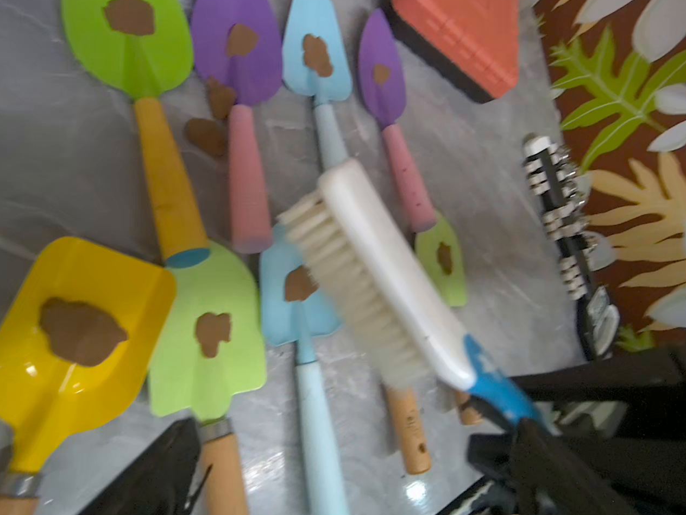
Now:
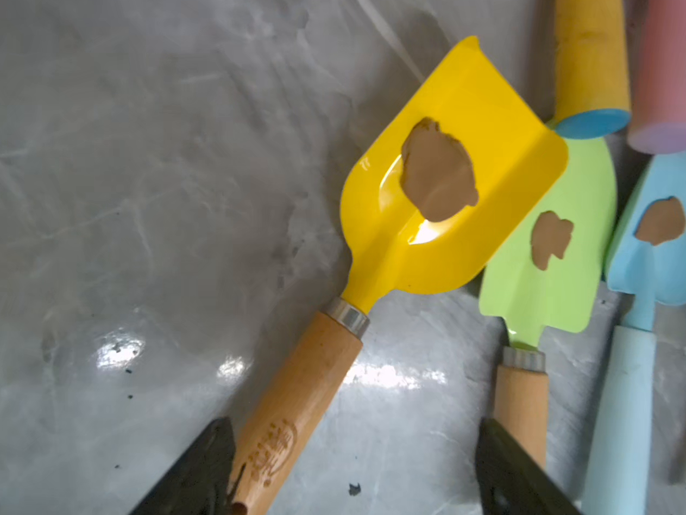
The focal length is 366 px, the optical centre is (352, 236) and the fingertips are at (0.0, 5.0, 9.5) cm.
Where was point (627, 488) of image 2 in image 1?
[328, 480]
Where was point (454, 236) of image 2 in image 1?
[119, 367]
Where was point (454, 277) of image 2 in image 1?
[128, 398]
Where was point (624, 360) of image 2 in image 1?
[303, 390]
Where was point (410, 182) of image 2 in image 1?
[57, 346]
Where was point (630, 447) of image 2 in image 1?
[321, 450]
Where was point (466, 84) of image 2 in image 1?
[75, 262]
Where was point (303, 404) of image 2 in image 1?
out of view
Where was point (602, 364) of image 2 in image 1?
[296, 398]
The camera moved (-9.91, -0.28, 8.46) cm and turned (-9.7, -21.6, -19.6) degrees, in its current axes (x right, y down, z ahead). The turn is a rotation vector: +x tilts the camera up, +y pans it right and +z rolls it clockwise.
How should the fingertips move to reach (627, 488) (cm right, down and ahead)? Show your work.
In image 1: (328, 480)
Lens distortion: small
Without the rotation = (328, 480) rotated by (9.7, 21.6, 19.6) degrees = (397, 403)
Shift in x = 397 − 627 = -230 px
Pixels from centre = 397 − 352 = 45 px
Depth = (focal length × move right − pixels from centre × move ahead) ÷ shift = (366 × (-9.91) − 45 × 8.46) ÷ (-230) = (-3627.06 − 380.7) ÷ (-230) = -4007.76 ÷ (-230) = 17.4 cm
Right of the camera ≈ 13.2 cm
Down from the camera ≈ 11.2 cm
From the fingertips = (right, down, depth) − fingertips = (13.2, 11.2, 17.4) − (0.0, 5.0, 9.5) = (13.2, 6.2, 7.9) cm
Would the fingertips close on that exact spot? no
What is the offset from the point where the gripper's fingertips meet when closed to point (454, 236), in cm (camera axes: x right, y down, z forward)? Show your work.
In image 1: (119, 367)
Lens distortion: small
Without the rotation = (119, 367) rotated by (9.7, 21.6, 19.6) degrees = (269, 238)
Shift in x = 269 − 454 = -185 px
Pixels from centre = 269 − 352 = -83 px
Depth = (focal length × move right − pixels from centre × move ahead) ÷ shift = (366 × (-9.91) − (-83) × 8.46) ÷ (-185) = (-3627.06 − (-702.18)) ÷ (-185) = -2924.88 ÷ (-185) = 15.8 cm
Right of the camera = (x − centre x) × depth ÷ focal length = (454 − 352) × 15.8 ÷ 366 = 4.4 cm
Down from the camera = (y − centre y) × depth ÷ focal length = (236 − 236) × 15.8 ÷ 366 = 0.0 cm
From the fingertips = (right, down, depth) − fingertips = (4.4, 0.0, 15.8) − (0.0, 5.0, 9.5) = (4.4, -5.0, 6.3) cm
Would the fingertips close on that exact spot? no
